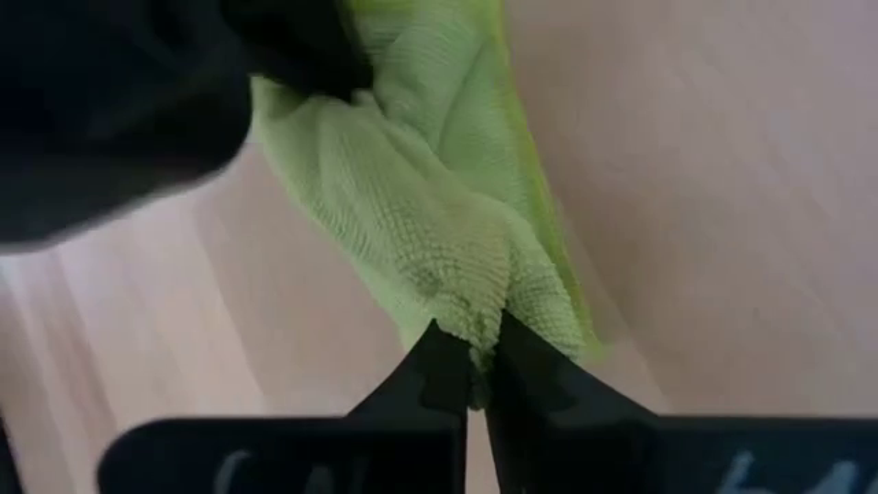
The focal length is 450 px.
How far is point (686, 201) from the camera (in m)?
0.129
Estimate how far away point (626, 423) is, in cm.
3.8
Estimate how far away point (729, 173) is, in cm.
12.5
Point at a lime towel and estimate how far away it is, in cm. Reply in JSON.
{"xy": [472, 314], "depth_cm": 9.2}
